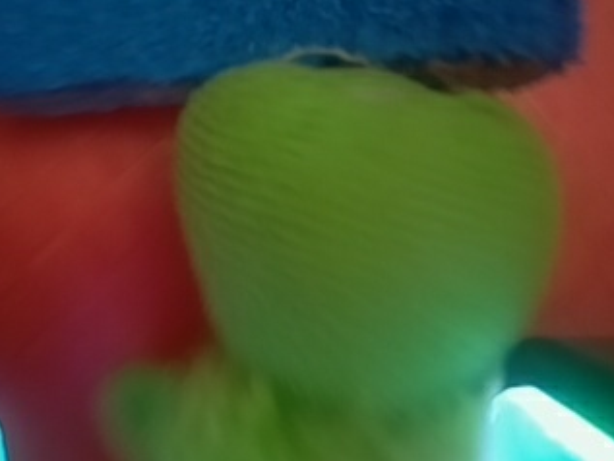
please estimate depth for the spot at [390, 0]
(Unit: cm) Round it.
7

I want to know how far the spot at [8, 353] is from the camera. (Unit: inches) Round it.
3

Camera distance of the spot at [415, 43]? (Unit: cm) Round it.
7

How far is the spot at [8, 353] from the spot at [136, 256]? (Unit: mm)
21

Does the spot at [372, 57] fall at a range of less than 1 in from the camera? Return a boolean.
False

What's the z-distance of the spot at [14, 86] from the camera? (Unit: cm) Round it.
6

